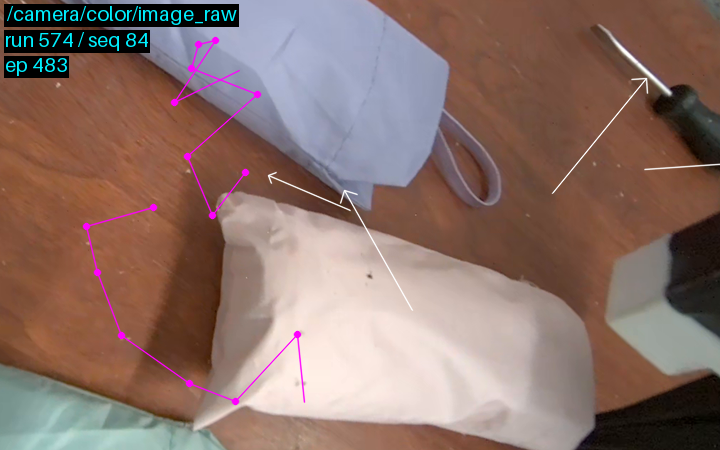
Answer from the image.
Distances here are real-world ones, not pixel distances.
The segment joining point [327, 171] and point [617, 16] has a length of thirty-one centimetres.
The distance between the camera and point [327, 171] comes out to twenty-one centimetres.
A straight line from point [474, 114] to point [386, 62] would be ten centimetres long.
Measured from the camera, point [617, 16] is forty-one centimetres away.
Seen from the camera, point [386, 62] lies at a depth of twenty-two centimetres.
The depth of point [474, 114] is thirty centimetres.
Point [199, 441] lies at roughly sixteen centimetres from the camera.
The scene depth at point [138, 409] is fifteen centimetres.
